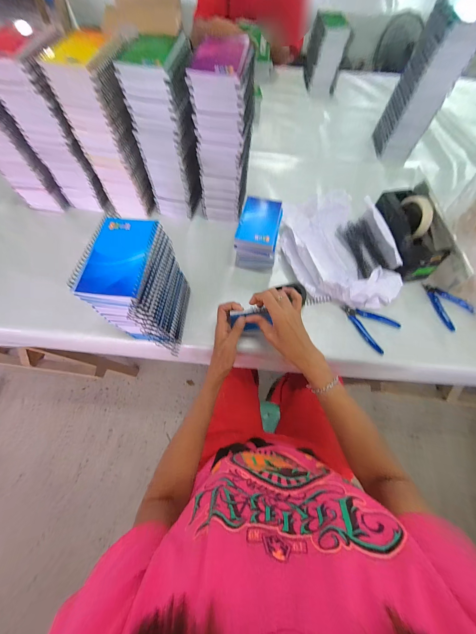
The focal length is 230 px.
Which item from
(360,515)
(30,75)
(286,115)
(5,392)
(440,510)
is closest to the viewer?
(360,515)

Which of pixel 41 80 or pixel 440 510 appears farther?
pixel 440 510

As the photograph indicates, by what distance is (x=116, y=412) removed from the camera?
1107mm

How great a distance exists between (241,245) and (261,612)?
0.488 m

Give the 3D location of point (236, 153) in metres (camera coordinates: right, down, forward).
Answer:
(-0.003, -0.319, 0.452)

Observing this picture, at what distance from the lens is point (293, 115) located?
82.9 cm

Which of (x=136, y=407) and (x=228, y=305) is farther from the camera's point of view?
(x=136, y=407)

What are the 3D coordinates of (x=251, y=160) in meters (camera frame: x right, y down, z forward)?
(0.043, -0.502, 0.741)

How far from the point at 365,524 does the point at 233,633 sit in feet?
0.510

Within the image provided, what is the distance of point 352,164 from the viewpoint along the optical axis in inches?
29.45

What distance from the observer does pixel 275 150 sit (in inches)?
30.38

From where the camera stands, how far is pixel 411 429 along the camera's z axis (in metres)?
1.053

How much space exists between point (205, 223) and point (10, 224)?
53.9 centimetres

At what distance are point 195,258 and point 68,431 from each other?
1.043 m

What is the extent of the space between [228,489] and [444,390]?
3.739 ft

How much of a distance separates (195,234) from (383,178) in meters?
0.601

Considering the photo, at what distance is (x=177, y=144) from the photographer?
17.60 inches

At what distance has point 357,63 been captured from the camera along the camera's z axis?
125.0 centimetres

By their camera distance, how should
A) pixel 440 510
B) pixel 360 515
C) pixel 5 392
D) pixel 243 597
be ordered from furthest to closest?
pixel 5 392, pixel 440 510, pixel 360 515, pixel 243 597

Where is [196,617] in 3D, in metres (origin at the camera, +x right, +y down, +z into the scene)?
(-0.029, 0.209, 0.164)

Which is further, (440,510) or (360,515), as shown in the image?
(440,510)

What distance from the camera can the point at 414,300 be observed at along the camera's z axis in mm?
513

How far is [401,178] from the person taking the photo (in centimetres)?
68.6
